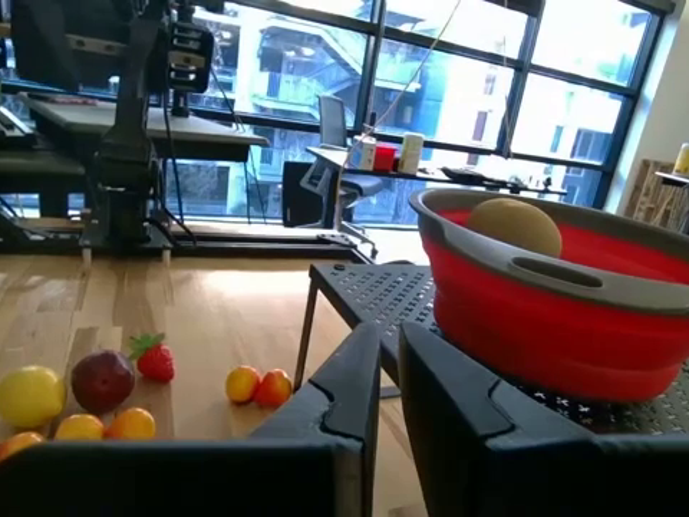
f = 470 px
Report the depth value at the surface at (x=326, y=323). 58.7 centimeters.
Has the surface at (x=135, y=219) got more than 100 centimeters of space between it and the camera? No.
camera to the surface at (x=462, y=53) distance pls 363.2 centimeters.
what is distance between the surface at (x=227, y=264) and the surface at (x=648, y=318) 63.3 centimeters.
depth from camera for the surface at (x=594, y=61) 400.7 centimeters.
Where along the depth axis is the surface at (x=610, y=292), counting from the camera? 17.2 centimeters.
